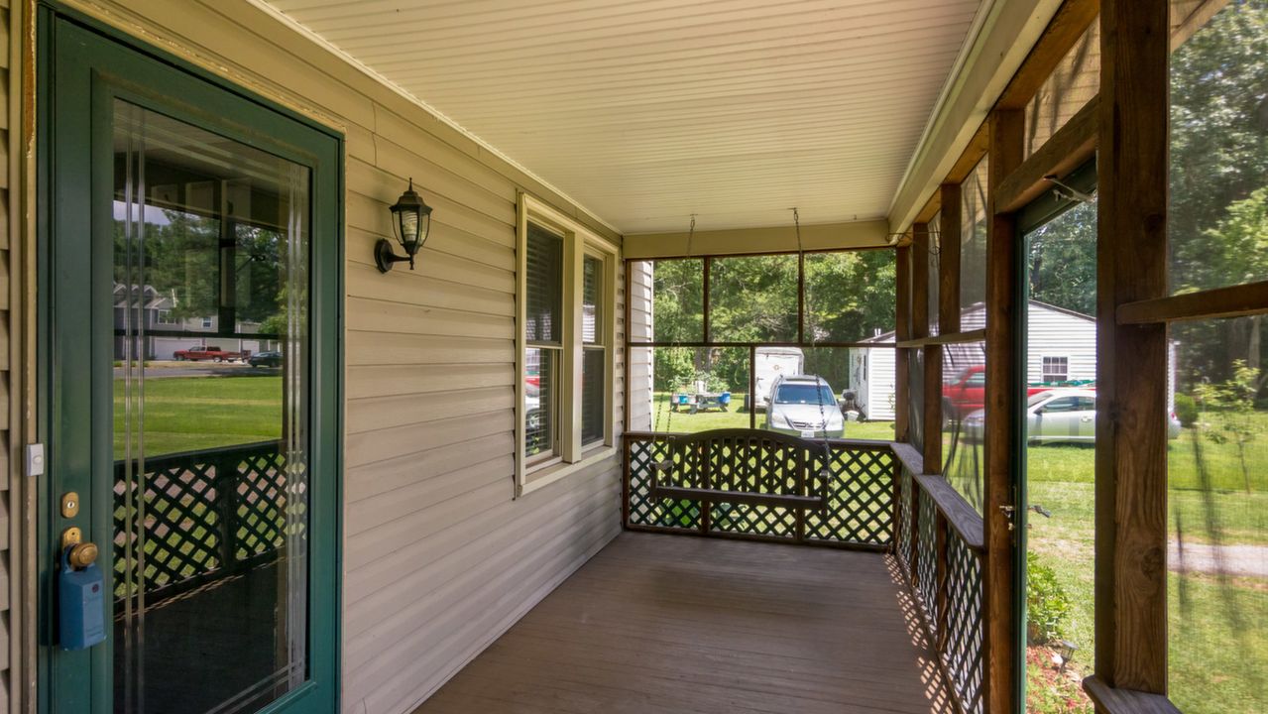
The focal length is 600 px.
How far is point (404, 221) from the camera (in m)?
2.406
